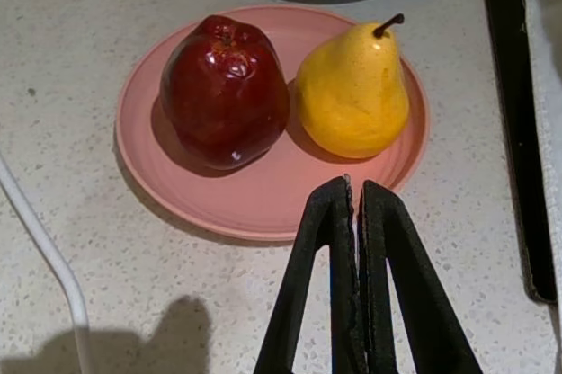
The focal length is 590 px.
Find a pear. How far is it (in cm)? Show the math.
Position in the image: (351, 81)
Edge pixels: (297, 92), (404, 85)
Span in the image = sqrt((404 - 297)**2 + (92 - 85)**2) = 107 px
Actual span ~ 6.1 cm
Depth = focal length * actual span / span in the image = 590 * 6.1 / 107 = 33.6 cm
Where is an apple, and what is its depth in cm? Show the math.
Position in the image: (223, 81)
Edge pixels: (192, 31), (258, 156)
Span in the image = sqrt((258 - 192)**2 + (156 - 31)**2) = 141 px
Actual span ~ 7.7 cm
Depth = focal length * actual span / span in the image = 590 * 7.7 / 141 = 32.2 cm
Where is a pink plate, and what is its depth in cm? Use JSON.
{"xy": [243, 202], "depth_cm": 34.2}
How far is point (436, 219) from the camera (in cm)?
34.4
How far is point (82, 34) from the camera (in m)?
0.418
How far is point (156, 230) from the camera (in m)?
0.335
